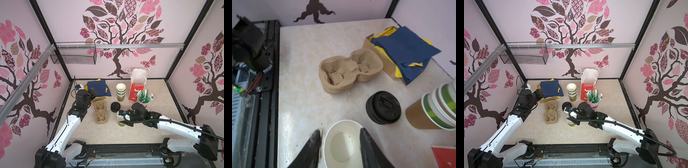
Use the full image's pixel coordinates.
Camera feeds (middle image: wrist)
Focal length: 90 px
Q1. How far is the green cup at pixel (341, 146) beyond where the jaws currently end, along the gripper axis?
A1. Something like 8.9 cm.

